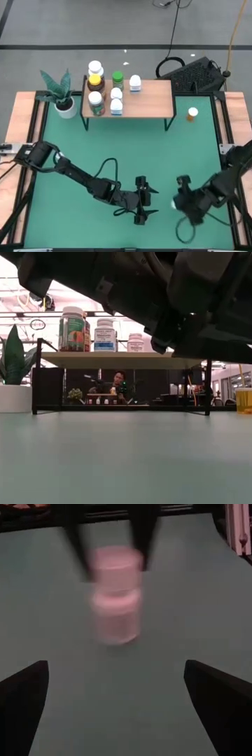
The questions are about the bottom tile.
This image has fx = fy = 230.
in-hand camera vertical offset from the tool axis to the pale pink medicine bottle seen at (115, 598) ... 2.0 centimeters up
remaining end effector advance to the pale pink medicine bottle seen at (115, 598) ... 7.5 centimeters
